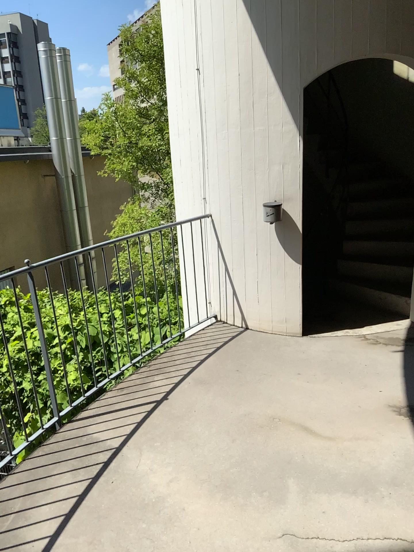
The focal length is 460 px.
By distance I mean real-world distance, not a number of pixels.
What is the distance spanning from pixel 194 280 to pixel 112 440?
6.38 feet

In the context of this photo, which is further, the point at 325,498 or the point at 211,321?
the point at 211,321

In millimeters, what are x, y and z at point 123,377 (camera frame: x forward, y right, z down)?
(3328, -602, 778)

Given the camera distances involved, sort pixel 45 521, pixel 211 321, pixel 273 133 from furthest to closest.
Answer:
1. pixel 211 321
2. pixel 273 133
3. pixel 45 521

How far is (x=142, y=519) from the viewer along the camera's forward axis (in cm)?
207

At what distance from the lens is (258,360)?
355cm

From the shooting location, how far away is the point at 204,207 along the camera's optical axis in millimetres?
4215

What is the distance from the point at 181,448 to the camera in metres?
2.55

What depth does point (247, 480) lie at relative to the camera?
7.46ft

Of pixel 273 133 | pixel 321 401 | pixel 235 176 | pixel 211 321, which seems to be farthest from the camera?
pixel 211 321

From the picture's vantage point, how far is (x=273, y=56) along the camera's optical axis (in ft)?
11.2

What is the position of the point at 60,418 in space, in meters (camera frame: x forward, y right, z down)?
(2.84, -0.90, 0.92)

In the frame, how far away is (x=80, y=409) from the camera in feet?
9.59

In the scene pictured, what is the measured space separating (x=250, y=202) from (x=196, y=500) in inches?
94.0

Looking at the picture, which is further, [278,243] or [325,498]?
[278,243]

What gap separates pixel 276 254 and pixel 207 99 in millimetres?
1433

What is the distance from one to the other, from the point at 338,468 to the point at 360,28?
9.56 feet

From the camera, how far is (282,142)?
357 cm

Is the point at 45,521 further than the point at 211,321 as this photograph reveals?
No

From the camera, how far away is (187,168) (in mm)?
4336

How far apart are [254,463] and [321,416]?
596 mm

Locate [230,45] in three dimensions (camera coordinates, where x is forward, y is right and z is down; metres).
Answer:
(3.59, 0.19, -1.75)

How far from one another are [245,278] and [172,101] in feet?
5.81
